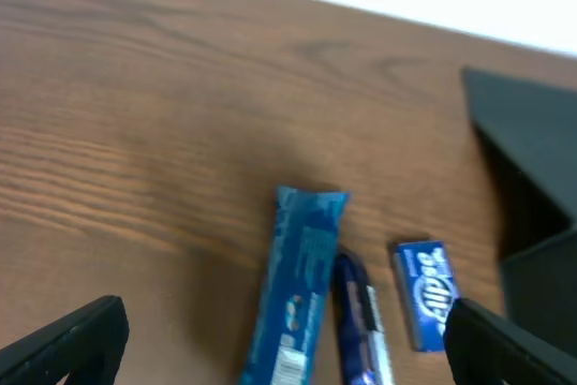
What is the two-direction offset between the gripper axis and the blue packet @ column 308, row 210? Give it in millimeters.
right: 18 mm, down: 50 mm

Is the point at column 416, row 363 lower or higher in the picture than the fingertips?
lower

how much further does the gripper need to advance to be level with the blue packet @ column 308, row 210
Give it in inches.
approximately 5.9 in

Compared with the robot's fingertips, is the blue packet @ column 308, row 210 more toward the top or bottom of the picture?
top

